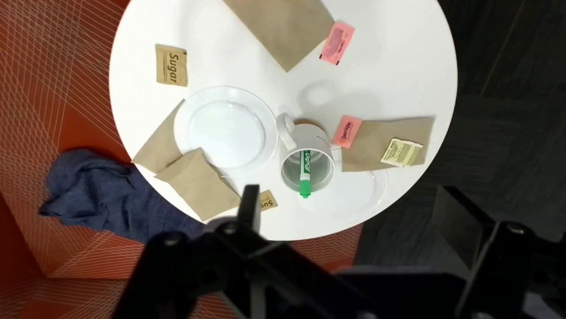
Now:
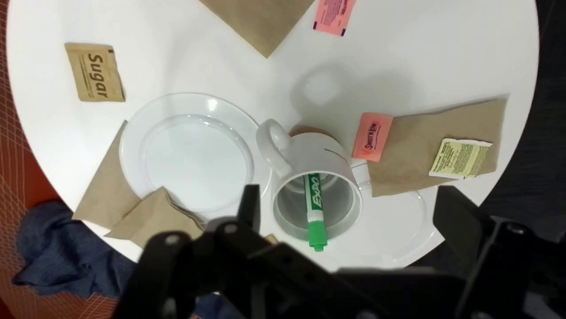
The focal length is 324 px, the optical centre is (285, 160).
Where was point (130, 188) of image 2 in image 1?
[176, 146]
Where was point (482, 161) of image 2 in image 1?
[416, 156]
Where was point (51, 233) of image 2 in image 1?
[80, 174]
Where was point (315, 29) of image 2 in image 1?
[320, 58]
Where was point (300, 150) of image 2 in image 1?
[301, 135]
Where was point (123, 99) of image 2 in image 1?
[185, 85]
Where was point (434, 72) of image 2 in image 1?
[391, 95]
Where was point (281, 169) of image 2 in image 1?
[290, 145]
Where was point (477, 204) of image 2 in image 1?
[410, 185]
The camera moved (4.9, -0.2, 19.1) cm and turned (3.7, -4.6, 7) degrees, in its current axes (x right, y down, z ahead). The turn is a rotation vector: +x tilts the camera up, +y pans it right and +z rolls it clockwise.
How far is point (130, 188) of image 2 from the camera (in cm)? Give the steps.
Same point in image 1: (176, 146)
Lens distortion: small
Corrected for the turn = (176, 146) rotated by (-3.7, 4.6, -7) degrees = (205, 178)
Disparity in x = 205 − 130 = 75 px
Pixels from centre = 205 − 285 = -80 px
Depth = (focal length × move right − pixels from centre × move ahead) ÷ disparity = (324 × 4.9 − (-80) × 19.1) ÷ 75 = (1587.6 − (-1528)) ÷ 75 = 3115.6 ÷ 75 = 41.5 cm
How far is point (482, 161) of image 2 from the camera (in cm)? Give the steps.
Same point in image 1: (416, 156)
Lens distortion: small
Corrected for the turn = (416, 156) rotated by (-3.7, 4.6, -7) degrees = (447, 159)
Disparity in x = 447 − 482 = -35 px
Pixels from centre = 447 − 285 = 162 px
Depth = (focal length × move right − pixels from centre × move ahead) ÷ disparity = (324 × 4.9 − 162 × 19.1) ÷ (-35) = (1587.6 − 3094.2) ÷ (-35) = -1506.6 ÷ (-35) = 43.0 cm
